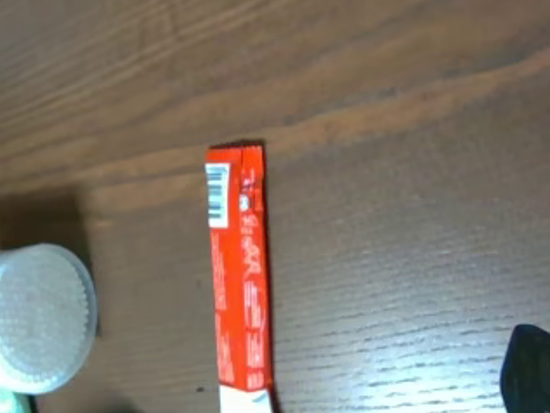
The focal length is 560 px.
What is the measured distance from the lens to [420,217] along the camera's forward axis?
0.852 ft

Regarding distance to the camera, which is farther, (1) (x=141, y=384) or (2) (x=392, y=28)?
(1) (x=141, y=384)

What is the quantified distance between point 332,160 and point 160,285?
123mm

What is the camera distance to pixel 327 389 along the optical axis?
0.285 m

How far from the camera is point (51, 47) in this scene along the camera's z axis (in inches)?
13.24

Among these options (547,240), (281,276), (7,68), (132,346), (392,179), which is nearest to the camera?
(547,240)

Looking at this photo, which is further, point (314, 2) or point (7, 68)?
point (7, 68)

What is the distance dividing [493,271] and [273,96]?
0.418 ft

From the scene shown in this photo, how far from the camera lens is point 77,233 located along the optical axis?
341 millimetres

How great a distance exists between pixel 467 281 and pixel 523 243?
27mm

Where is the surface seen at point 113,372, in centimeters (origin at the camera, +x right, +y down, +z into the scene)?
(-9.9, 10.1, 33.9)

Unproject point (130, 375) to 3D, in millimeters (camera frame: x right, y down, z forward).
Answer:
(-86, 101, 333)

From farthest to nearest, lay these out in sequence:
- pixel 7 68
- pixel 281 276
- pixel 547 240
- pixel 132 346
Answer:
pixel 7 68 → pixel 132 346 → pixel 281 276 → pixel 547 240

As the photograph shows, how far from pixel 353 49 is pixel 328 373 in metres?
0.156

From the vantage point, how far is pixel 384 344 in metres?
0.272

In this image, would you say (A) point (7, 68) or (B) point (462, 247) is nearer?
(B) point (462, 247)

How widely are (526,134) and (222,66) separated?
5.71 inches

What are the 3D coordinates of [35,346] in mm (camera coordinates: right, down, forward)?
(-129, 76, 295)

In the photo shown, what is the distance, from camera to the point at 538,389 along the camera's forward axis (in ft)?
0.303

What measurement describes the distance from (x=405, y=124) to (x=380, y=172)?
0.024 meters

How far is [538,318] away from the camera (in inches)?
9.67

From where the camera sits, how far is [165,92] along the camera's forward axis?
1.004 feet

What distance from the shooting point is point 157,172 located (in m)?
0.313
